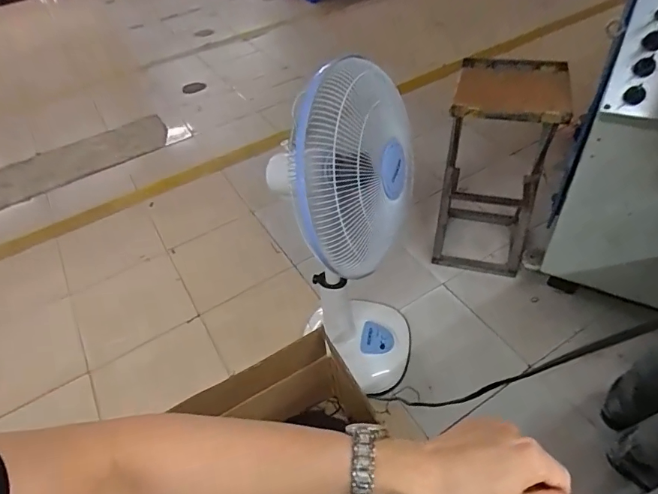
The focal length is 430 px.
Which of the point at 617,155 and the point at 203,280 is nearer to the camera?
the point at 617,155

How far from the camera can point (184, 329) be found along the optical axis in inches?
63.37

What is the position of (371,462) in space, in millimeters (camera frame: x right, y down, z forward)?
(28, 143, 288)

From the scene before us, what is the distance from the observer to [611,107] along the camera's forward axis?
3.248 ft

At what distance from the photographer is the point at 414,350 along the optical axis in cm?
144.5

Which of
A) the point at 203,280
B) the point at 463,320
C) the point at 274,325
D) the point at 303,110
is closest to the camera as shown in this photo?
the point at 303,110

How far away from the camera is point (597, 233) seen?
129.6 centimetres

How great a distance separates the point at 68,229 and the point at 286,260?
3.520 ft

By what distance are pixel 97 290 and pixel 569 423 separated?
1.830 metres

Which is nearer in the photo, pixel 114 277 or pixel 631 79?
pixel 631 79

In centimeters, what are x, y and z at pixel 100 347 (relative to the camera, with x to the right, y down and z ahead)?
(-96.9, 42.7, 183.9)

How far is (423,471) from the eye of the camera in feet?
0.936

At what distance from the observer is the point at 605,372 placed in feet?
4.030

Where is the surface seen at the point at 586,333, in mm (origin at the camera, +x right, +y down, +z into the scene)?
(846, 284, 1429)

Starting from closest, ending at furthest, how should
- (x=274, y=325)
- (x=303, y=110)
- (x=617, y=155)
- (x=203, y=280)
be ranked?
(x=303, y=110) → (x=617, y=155) → (x=274, y=325) → (x=203, y=280)

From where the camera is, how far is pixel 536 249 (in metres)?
1.499

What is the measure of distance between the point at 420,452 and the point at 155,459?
177mm

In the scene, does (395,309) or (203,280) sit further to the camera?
(203,280)

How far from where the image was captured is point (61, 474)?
0.262 m

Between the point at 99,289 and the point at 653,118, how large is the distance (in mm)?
1994

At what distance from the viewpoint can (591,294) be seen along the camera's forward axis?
1.456 meters

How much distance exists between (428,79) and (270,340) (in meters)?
1.882

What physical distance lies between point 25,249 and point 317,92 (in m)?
1.823
